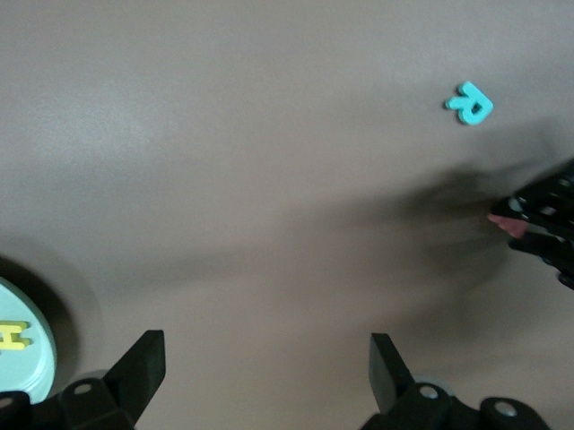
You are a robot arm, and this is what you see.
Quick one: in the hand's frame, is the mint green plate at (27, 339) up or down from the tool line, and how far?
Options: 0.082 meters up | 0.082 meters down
0.082 meters down
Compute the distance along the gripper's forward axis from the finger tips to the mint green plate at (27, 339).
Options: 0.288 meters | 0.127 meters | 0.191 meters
0.191 meters
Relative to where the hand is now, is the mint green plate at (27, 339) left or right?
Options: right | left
left
